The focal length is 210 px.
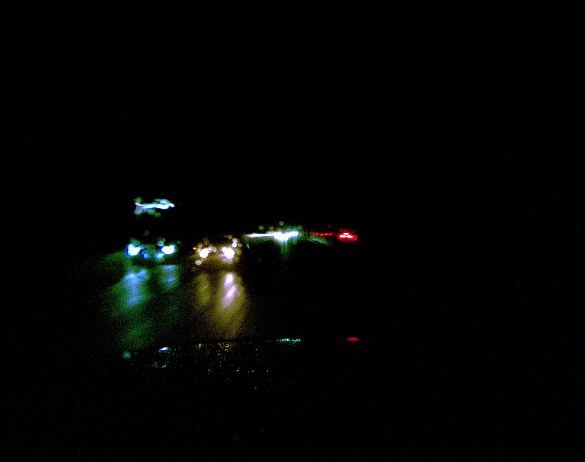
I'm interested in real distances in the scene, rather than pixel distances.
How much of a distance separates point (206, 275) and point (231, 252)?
1.52 metres

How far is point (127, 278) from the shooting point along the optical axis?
27.2 feet

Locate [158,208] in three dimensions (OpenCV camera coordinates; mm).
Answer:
(-7643, -1404, 11632)

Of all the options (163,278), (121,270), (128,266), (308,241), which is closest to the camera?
(163,278)

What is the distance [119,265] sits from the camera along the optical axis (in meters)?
12.0

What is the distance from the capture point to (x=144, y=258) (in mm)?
11537

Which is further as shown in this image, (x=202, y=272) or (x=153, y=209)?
(x=153, y=209)

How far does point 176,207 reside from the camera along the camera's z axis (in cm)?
1193

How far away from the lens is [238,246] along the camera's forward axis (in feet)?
34.2

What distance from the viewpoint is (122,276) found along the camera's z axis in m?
8.66

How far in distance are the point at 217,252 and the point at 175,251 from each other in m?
3.90

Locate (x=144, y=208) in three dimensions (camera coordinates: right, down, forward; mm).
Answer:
(-8528, -1439, 11737)

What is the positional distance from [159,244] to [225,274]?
5229 millimetres

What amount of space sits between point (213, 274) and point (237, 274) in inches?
57.6

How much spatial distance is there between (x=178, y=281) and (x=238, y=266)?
3.01 m

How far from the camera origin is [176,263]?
39.5 ft

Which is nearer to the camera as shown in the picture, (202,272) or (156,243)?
(202,272)

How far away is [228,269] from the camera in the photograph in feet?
31.3

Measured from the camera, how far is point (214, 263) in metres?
9.25

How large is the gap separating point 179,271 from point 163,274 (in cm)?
71

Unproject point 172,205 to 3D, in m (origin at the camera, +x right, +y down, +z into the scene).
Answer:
(-7.03, -1.63, 11.95)

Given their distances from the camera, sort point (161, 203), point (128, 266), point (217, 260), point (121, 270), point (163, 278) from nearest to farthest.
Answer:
point (163, 278) < point (217, 260) < point (121, 270) < point (128, 266) < point (161, 203)

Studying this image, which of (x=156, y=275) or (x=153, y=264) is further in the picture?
(x=153, y=264)
